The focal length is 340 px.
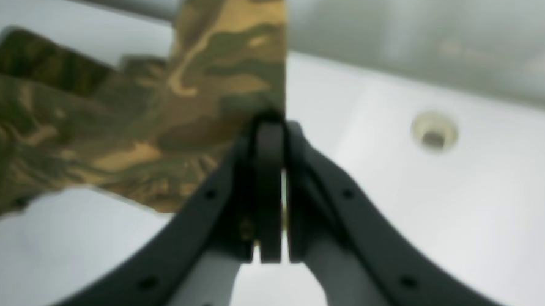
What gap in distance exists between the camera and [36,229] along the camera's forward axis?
440 mm

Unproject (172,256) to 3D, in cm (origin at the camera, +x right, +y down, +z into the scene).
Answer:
(-1.9, 2.0, 6.5)

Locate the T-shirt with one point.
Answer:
[72,125]

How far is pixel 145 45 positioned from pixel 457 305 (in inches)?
22.99

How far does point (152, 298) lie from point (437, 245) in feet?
1.430

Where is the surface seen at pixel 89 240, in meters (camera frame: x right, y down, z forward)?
(-0.234, 0.113, 0.432)

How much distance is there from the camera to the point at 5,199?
44.6 centimetres

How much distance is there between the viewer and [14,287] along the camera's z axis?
1.354 feet

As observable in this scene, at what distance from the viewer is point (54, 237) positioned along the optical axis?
0.435m

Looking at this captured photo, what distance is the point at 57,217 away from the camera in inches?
17.50

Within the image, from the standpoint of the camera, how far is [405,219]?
0.428 meters

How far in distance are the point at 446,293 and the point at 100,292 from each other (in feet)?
0.191

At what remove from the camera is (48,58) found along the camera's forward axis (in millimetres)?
509

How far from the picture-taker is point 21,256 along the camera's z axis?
427 mm
